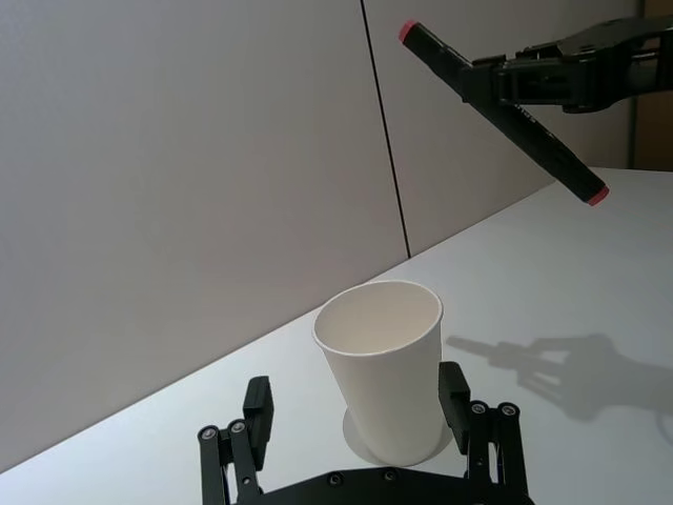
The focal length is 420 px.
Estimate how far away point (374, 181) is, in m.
0.520
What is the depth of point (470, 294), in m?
0.467
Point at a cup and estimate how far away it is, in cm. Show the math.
Position in the image: (376, 336)
Edges: (377, 282), (380, 459)
Apparent size = sqrt((380 - 377)^2 + (459 - 282)^2) = 177 px
True size ≈ 12.6 cm
Depth = focal length * true size / apparent size = 420 * 12.6 / 177 = 29.9 cm
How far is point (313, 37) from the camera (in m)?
0.437
